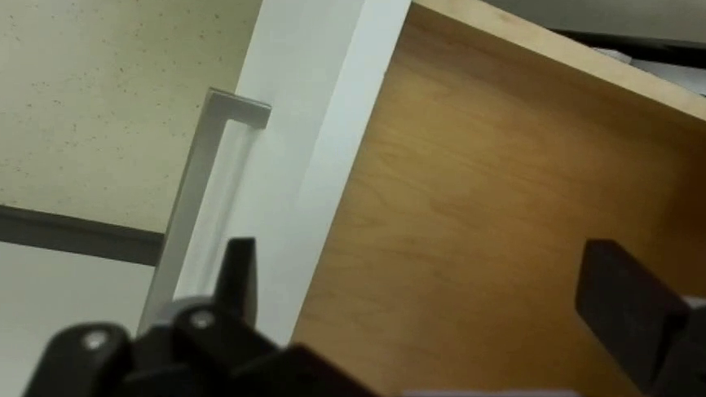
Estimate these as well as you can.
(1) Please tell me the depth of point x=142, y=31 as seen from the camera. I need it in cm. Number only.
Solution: 95.6
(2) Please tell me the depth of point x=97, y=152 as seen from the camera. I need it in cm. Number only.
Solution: 99.0
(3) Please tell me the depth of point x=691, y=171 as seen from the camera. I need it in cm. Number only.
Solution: 50.8
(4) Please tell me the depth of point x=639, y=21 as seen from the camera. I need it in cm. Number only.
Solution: 46.8
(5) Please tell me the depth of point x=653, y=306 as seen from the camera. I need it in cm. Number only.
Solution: 13.3
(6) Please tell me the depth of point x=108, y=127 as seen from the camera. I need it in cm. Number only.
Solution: 98.3
